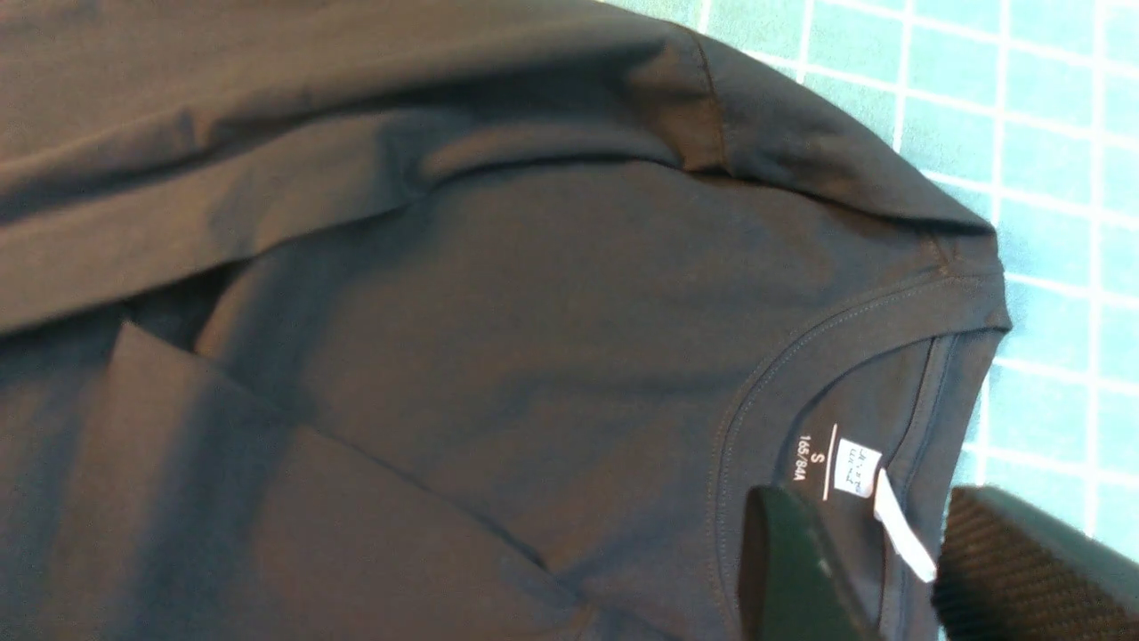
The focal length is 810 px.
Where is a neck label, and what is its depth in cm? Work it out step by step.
Location: (859, 465)
Endpoints: (849, 492), (860, 445)
Apparent size = √((860 - 849)² + (492 - 445)²) = 48 px
Actual size ≈ 1.9 cm
Distance from the camera = focal length × actual size / apparent size = 810 × 1.9 / 48 = 32.1 cm
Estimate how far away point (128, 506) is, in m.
0.294
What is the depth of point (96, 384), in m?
0.302
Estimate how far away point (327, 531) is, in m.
0.301
